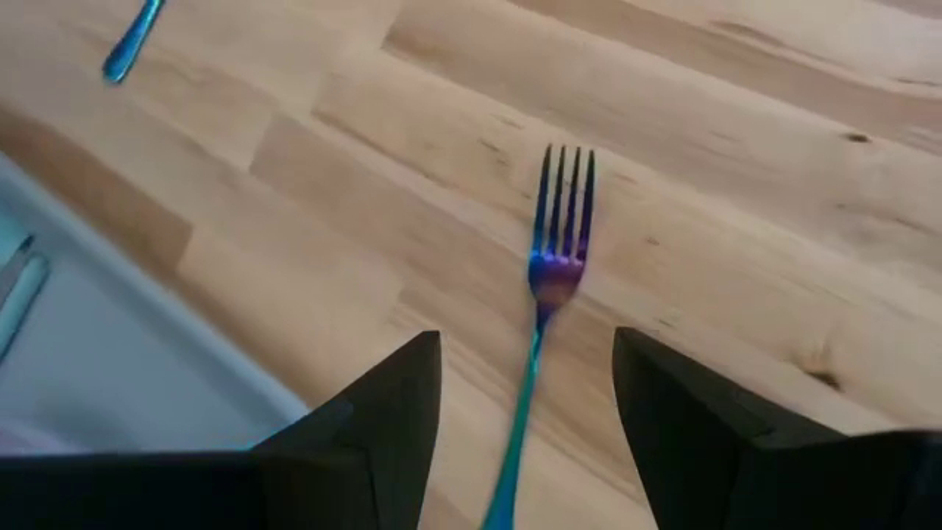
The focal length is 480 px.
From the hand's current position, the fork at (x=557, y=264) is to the right.
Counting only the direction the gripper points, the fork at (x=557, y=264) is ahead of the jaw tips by 3.9 inches.
